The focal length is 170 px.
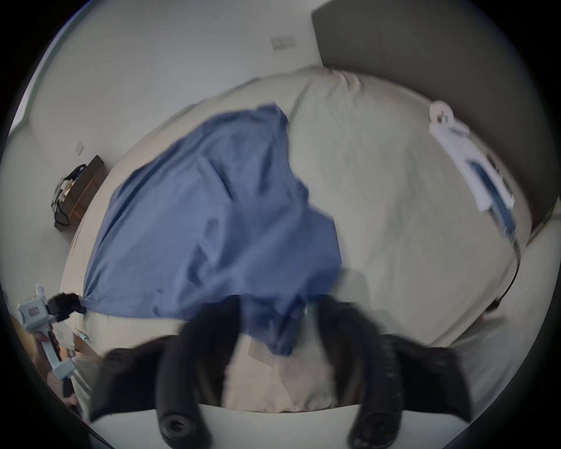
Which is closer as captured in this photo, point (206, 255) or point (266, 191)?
point (206, 255)

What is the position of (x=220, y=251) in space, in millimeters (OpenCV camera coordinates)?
(-65, 29, 172)

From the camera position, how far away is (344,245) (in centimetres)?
15.8

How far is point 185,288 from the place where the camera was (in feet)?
0.537

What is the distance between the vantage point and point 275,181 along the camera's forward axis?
0.716 feet

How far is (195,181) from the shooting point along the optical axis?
27.0 cm

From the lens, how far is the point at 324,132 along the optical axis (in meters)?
0.266

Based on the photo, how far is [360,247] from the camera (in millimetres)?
152

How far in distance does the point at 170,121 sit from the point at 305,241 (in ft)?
4.313

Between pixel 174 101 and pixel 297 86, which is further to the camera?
pixel 174 101

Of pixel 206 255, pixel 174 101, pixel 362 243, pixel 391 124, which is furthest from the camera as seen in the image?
pixel 174 101

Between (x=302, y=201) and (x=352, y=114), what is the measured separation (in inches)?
10.72

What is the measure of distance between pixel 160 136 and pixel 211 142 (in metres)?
0.711

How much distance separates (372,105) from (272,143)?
0.976 ft

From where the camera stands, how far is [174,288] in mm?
169

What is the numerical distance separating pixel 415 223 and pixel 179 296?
0.282 metres

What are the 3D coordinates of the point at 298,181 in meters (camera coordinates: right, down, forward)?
(0.023, -0.056, 0.209)

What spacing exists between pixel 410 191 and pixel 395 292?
0.128 m

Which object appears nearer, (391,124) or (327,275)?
(327,275)

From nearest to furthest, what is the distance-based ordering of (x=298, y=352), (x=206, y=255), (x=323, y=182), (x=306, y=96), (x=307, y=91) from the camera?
1. (x=298, y=352)
2. (x=206, y=255)
3. (x=323, y=182)
4. (x=306, y=96)
5. (x=307, y=91)

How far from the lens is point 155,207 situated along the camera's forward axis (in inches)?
10.77

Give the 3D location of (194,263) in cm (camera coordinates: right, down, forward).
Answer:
(-10.4, 4.6, 18.0)

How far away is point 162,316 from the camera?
157mm
